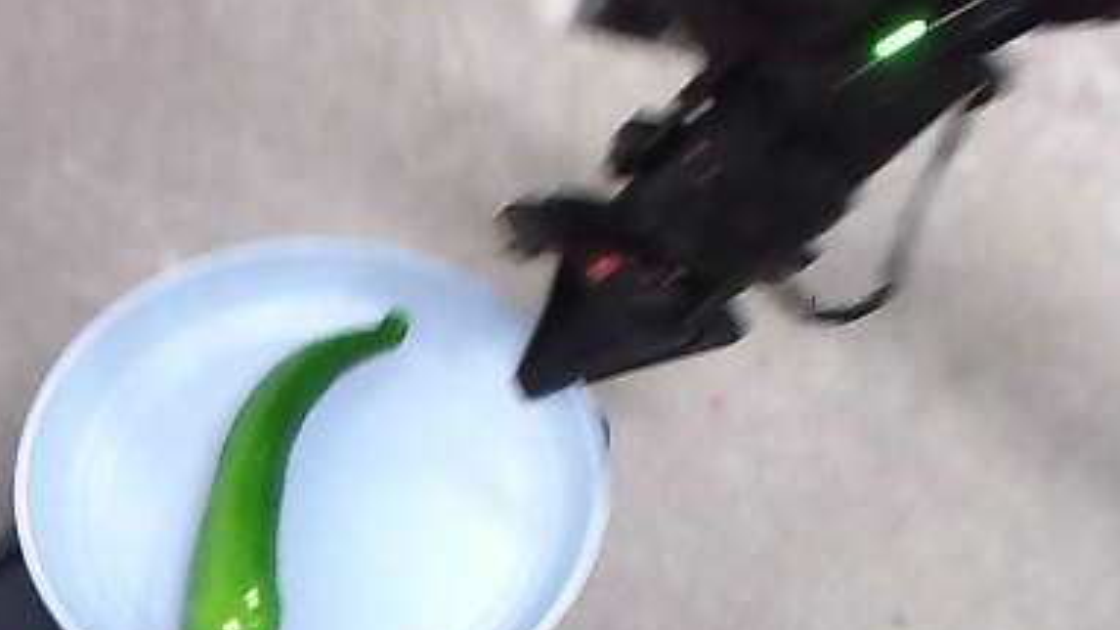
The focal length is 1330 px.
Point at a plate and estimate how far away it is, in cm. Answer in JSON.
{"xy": [447, 496], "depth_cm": 55.3}
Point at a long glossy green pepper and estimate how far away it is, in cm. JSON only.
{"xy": [230, 613], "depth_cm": 47.3}
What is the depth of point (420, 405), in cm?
57.6
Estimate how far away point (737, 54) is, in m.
0.40
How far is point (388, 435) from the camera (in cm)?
56.8
